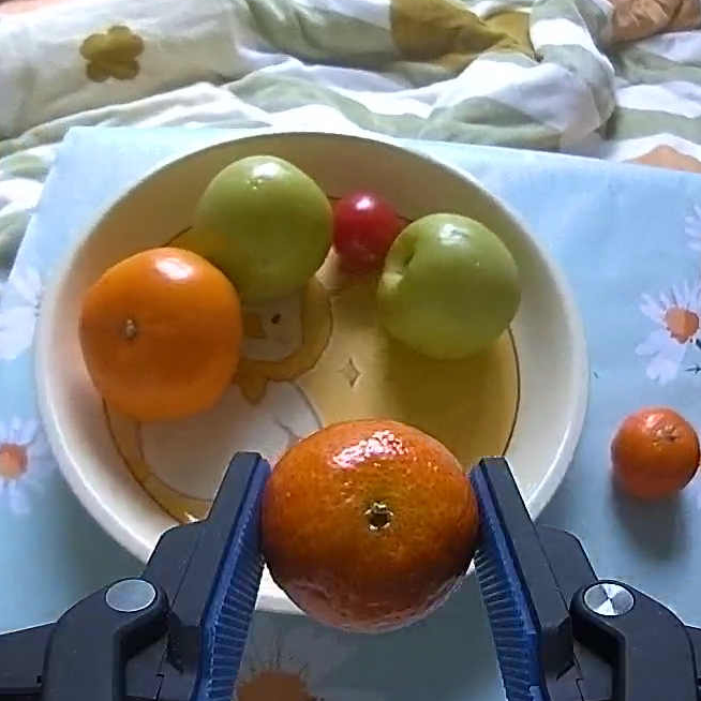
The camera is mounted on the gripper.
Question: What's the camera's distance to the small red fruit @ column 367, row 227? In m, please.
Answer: approximately 0.264 metres

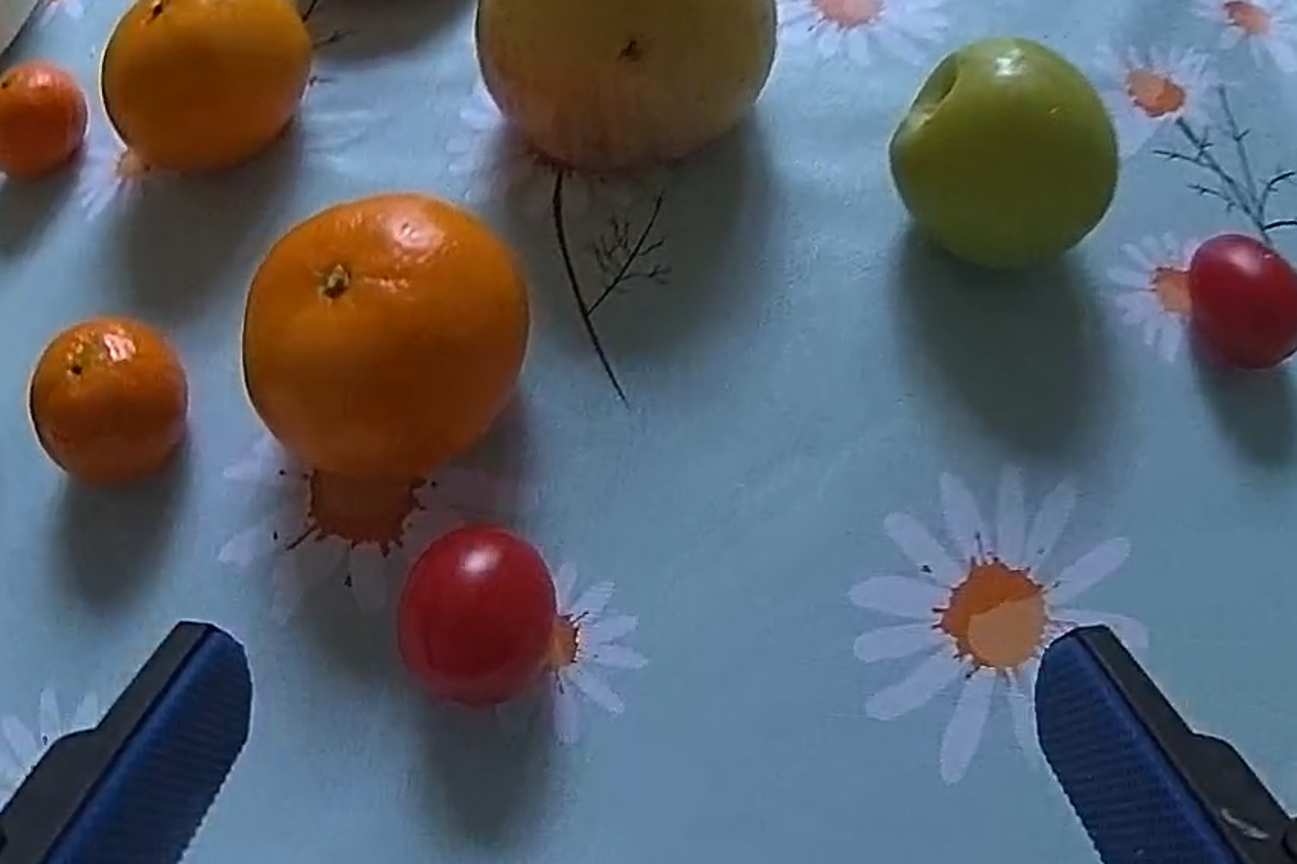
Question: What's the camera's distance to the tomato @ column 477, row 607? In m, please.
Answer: approximately 0.155 metres

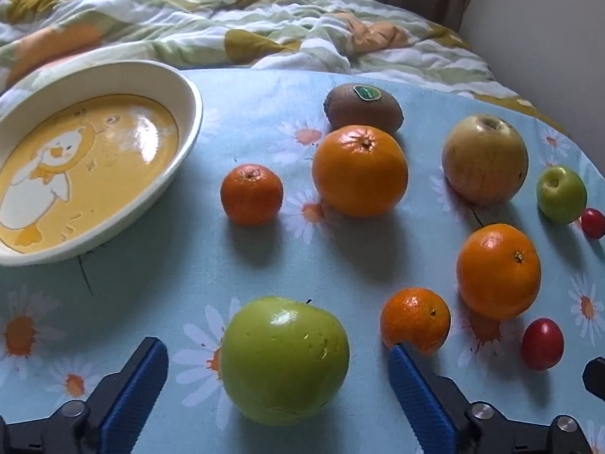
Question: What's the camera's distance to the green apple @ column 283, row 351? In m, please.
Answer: approximately 0.111 metres

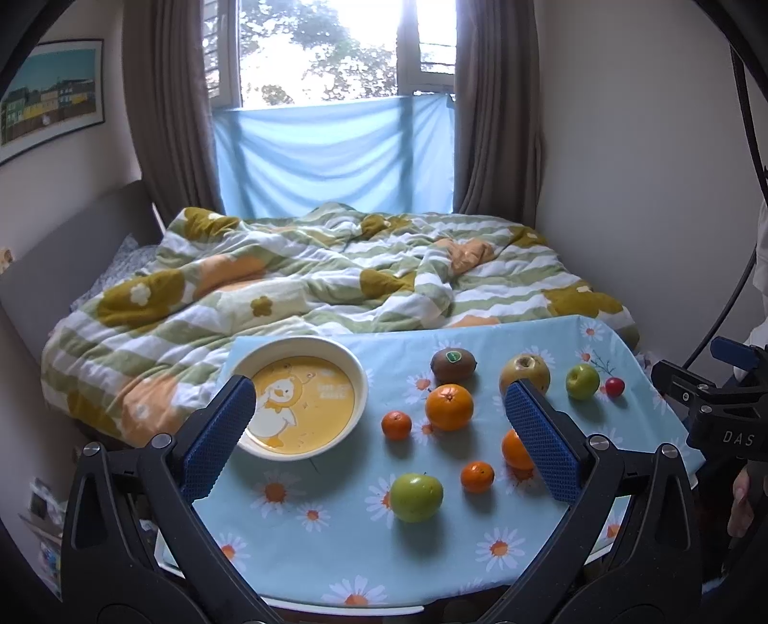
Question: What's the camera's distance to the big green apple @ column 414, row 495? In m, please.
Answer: approximately 0.227 metres

